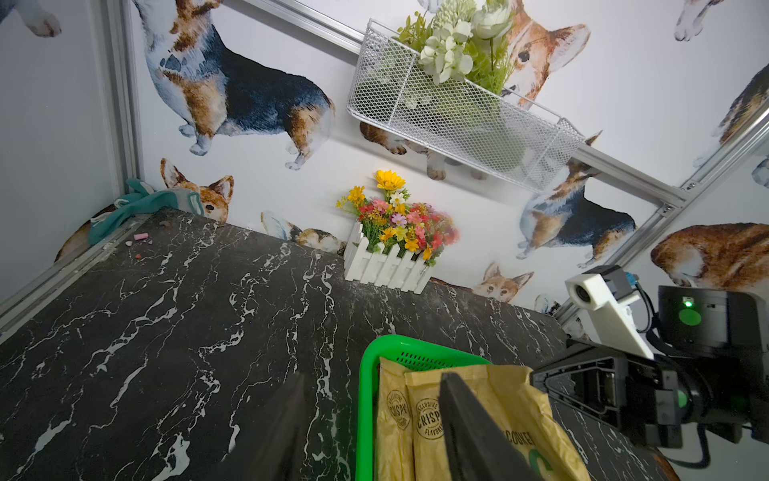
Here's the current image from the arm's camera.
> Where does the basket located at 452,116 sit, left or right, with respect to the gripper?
Horizontally, the basket located at 452,116 is offset from the gripper to the right.
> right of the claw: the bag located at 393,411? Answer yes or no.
Yes.
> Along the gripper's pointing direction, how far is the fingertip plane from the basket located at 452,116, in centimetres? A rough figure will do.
The along-axis distance from the fingertips to the basket located at 452,116 works out to 39 cm.
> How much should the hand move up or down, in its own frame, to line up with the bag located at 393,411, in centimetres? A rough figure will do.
The up/down offset of the bag located at 393,411 from the tool axis, in gripper coordinates, is 25 cm down.
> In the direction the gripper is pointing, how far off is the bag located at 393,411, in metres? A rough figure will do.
The bag located at 393,411 lies ahead of the gripper tips, along the gripper axis, by 0.15 m.
